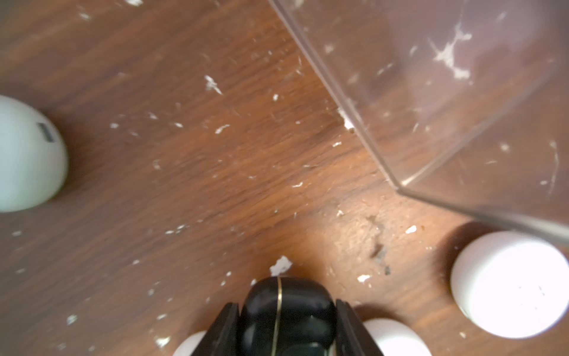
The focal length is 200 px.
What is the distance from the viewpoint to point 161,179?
0.10 metres

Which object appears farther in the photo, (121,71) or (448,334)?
(448,334)

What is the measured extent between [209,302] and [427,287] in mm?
124

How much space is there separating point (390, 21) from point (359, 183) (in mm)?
74

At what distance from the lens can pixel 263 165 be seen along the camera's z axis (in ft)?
0.34

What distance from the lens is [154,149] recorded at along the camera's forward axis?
0.335ft

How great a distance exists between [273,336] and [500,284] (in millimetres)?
107

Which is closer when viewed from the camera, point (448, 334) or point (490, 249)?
point (490, 249)

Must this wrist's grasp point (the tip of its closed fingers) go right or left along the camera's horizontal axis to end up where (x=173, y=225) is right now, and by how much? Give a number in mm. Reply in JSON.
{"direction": "left", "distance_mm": 60}

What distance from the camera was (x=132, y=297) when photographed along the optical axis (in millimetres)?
112

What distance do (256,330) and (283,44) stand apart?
0.12 m

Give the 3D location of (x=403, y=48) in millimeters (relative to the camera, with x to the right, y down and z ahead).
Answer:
(58, -65, 97)

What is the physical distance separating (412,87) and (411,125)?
0.057 feet

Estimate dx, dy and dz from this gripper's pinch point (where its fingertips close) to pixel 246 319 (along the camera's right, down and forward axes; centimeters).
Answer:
(-1.6, 0.1, -1.0)

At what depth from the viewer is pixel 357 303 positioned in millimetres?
114

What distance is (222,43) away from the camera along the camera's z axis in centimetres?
9.6

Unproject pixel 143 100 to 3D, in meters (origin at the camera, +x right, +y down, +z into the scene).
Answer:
(-0.070, -0.042, 0.099)

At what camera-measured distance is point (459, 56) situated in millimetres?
98

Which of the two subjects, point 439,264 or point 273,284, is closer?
point 273,284

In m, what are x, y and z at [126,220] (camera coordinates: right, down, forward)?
(-0.085, 0.015, 0.106)

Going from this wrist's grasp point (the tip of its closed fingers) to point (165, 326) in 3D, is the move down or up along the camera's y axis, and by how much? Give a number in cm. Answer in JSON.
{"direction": "down", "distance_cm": 2.2}

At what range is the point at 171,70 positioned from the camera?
97 millimetres

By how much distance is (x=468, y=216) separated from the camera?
0.11 metres

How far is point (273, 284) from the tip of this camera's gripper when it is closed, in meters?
0.01
